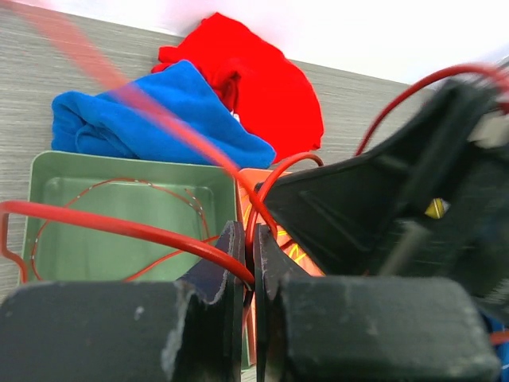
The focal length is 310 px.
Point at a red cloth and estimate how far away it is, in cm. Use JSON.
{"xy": [255, 81], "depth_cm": 38.2}
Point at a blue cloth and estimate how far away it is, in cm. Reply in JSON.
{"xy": [96, 125], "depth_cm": 30.0}
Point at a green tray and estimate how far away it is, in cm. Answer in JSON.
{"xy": [73, 252], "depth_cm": 29.7}
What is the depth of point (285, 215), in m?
0.178
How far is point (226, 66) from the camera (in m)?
0.359
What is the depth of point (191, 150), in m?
0.326
